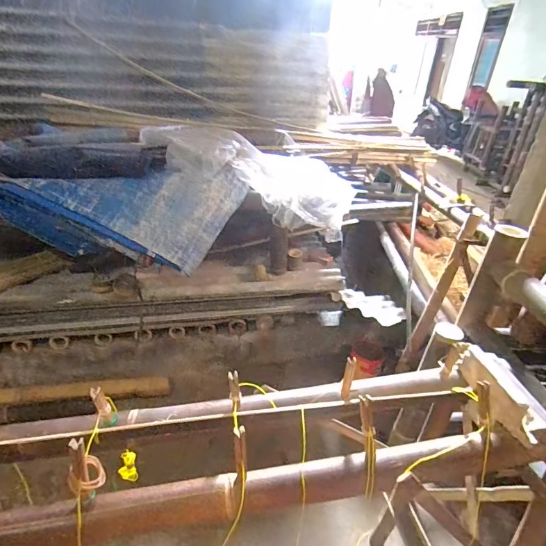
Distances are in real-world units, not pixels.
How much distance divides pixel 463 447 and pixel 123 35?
2.13 metres

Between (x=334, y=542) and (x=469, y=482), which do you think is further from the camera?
(x=334, y=542)

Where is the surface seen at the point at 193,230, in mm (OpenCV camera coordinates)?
(-280, -148, 1352)

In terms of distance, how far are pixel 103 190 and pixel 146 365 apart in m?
0.77

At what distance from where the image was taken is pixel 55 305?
59.57 inches

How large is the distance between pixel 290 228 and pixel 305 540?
105.1 centimetres

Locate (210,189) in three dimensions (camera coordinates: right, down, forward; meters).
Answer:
(-0.224, -0.300, 1.388)

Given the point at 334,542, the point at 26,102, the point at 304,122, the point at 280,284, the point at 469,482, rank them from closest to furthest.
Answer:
the point at 469,482 → the point at 334,542 → the point at 280,284 → the point at 26,102 → the point at 304,122

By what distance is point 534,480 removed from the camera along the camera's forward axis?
566 mm

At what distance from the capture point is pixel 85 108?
1.83 metres

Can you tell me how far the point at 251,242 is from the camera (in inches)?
64.27

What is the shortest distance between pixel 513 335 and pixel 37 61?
220.8 cm

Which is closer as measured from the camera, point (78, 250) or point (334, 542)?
point (334, 542)

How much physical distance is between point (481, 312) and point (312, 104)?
1490mm

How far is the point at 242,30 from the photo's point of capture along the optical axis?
1.89 metres

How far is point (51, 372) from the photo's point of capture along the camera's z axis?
5.344 ft

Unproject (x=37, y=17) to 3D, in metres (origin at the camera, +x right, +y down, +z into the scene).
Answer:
(-1.052, -1.145, 1.721)

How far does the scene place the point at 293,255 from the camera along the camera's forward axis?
1699 mm

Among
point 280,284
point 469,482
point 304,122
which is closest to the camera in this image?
point 469,482

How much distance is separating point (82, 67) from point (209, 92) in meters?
0.60

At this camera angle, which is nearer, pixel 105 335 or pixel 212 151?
pixel 212 151

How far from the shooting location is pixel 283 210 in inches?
58.04

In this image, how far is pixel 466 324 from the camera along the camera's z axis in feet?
3.63
